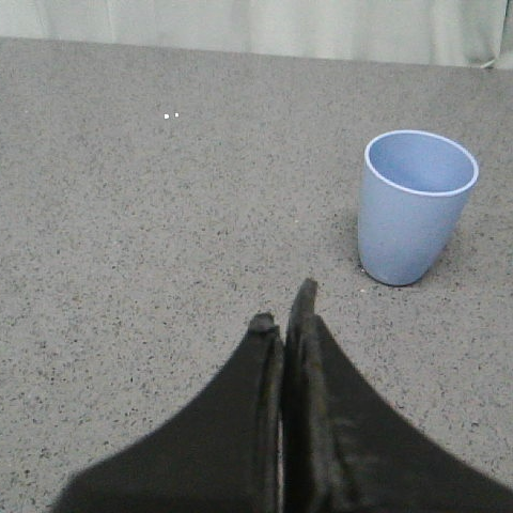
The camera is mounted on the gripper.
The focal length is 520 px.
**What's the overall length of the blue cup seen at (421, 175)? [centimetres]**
11.7 cm

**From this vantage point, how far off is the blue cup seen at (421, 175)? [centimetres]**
41.2 cm

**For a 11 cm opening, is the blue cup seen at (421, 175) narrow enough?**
yes

